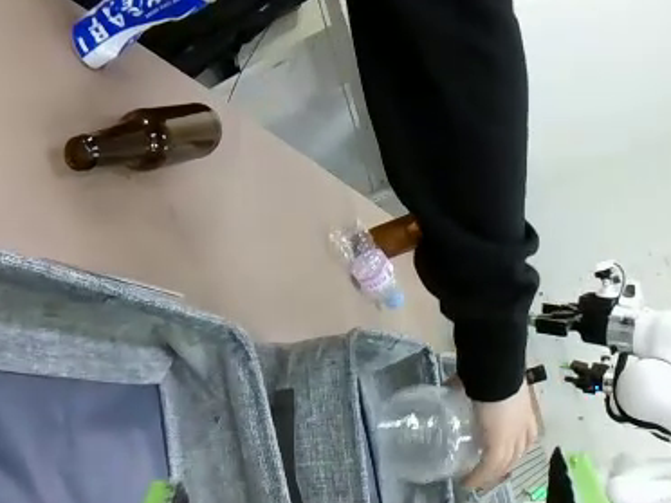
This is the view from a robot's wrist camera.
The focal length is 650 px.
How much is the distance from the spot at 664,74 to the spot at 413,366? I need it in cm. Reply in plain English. Straight-line distance, the spot at 664,74 to the spot at 413,366: 271.9 centimetres.
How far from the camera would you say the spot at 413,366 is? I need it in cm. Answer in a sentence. The range from the camera to the spot at 413,366 is 79.5 centimetres.
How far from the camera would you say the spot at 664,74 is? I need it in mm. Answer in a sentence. The distance between the lens and the spot at 664,74 is 2825 millimetres.
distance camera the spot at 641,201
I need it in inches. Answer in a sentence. In camera coordinates, the spot at 641,201 has a depth of 139.1 inches.
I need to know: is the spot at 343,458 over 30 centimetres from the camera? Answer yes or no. Yes.
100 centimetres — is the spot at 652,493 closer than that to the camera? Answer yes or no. No.
